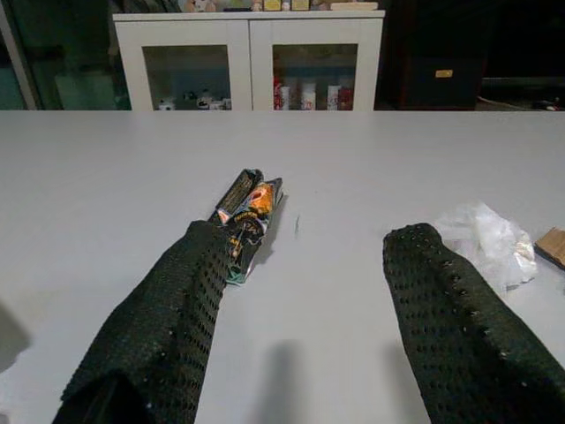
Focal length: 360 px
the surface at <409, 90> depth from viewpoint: 104.8 cm
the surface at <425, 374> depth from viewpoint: 7.7 cm
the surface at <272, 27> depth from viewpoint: 95.0 cm
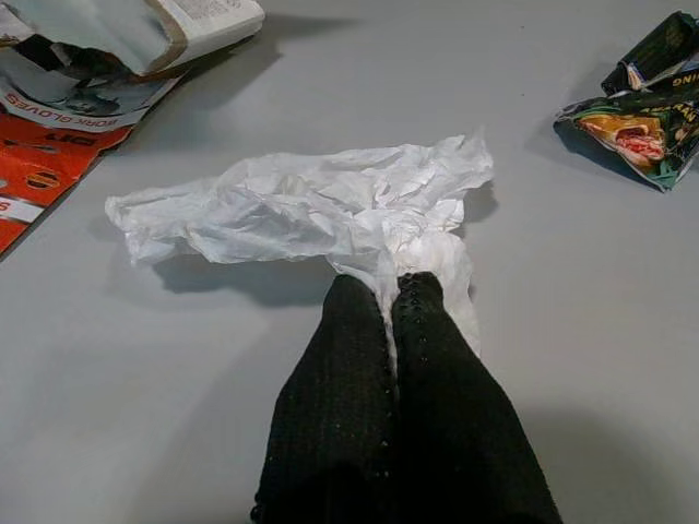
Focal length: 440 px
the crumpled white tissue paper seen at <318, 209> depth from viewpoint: 11.0 cm
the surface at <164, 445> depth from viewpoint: 8.1 cm
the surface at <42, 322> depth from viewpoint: 10.0 cm
